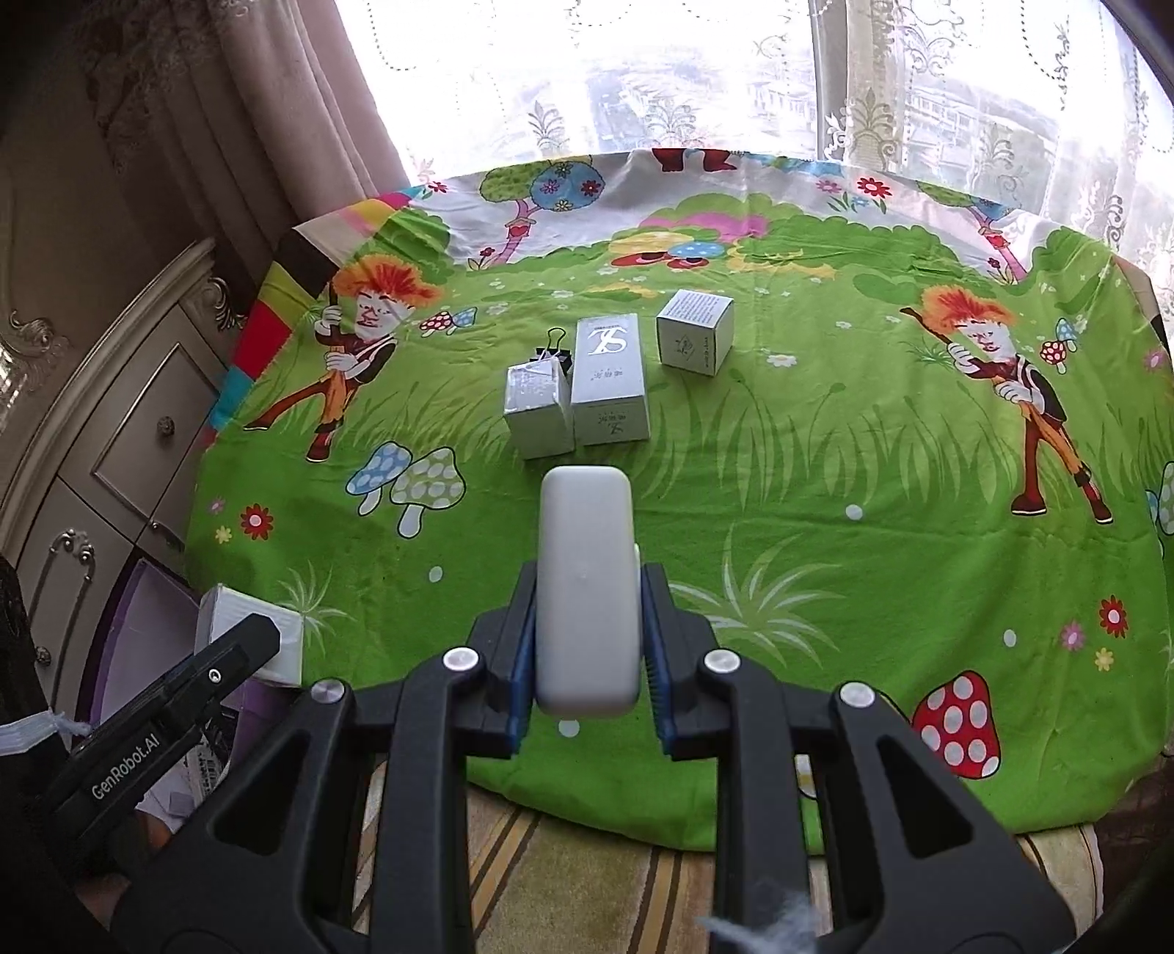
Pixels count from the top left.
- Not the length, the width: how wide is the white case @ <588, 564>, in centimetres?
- 2.2 centimetres.
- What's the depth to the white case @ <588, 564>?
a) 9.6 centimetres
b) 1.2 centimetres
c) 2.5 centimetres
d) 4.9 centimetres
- a) 9.6 centimetres
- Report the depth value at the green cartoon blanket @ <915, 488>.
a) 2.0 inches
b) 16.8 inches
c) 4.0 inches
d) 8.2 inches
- d) 8.2 inches
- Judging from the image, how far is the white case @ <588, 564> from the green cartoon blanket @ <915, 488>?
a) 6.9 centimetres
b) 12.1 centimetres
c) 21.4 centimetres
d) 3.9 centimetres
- c) 21.4 centimetres
